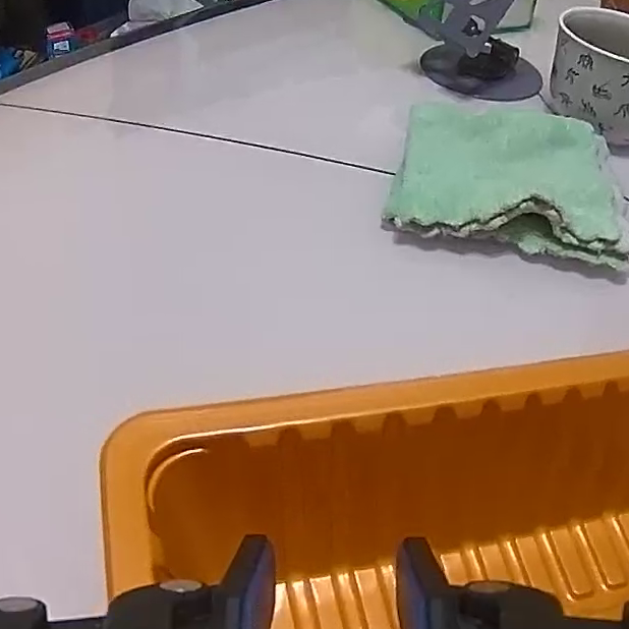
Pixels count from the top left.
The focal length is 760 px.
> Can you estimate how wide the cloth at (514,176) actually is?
4.5 inches
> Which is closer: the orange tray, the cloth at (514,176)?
the orange tray
